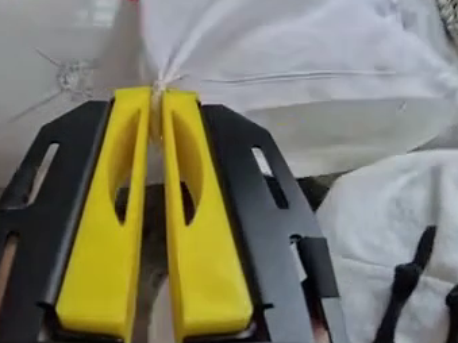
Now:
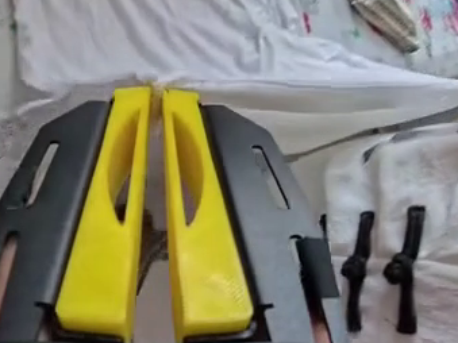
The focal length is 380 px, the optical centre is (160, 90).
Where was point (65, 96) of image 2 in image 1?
[146, 44]
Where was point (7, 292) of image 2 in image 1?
on the gripper
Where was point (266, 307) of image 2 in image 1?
on the gripper
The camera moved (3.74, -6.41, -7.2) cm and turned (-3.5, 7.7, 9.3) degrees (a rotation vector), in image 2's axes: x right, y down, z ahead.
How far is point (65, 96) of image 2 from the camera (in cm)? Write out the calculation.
In image 1: (146, 44)
Lens distortion: small
With the camera's turn undone = (146, 44) rotated by (3.5, -7.7, -9.3) degrees = (85, 27)
Disparity in y = 27 - 96 = -69 px
Pixels from centre = 27 - 90 = -63 px
Depth = (focal length · move down - pixels from centre · move ahead) / disparity = (380 · (-6.41) - (-63) · (-7.2)) / (-69) = (-2435.8 - 453.6) / (-69) = -2889.4 / (-69) = 41.9 cm
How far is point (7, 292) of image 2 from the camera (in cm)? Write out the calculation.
In image 1: it moves with the camera, so can't triangulate
Depth ≈ 6.3 cm
